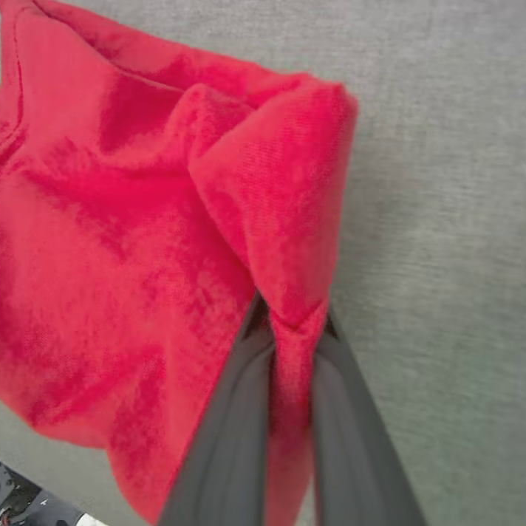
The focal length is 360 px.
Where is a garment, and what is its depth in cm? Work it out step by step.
Position in the image: (82, 241)
Edges: (47, 435), (162, 40)
Size in the image = √((162 - 47)² + (435 - 40)²) = 411 px
Actual size ≈ 19.6 cm
Distance from the camera = focal length × actual size / size in the image = 360 × 19.6 / 411 = 17.2 cm
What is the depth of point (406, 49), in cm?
13.7
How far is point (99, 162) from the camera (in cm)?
16.5
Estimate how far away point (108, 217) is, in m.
0.170
